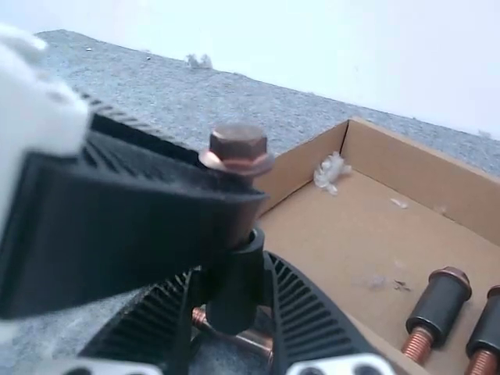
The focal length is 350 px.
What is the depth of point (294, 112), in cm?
39.6
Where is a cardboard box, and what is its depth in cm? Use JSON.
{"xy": [346, 238], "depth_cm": 22.1}
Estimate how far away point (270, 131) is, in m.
0.350
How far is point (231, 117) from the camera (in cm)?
37.1
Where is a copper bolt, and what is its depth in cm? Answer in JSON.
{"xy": [237, 151], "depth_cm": 8.1}
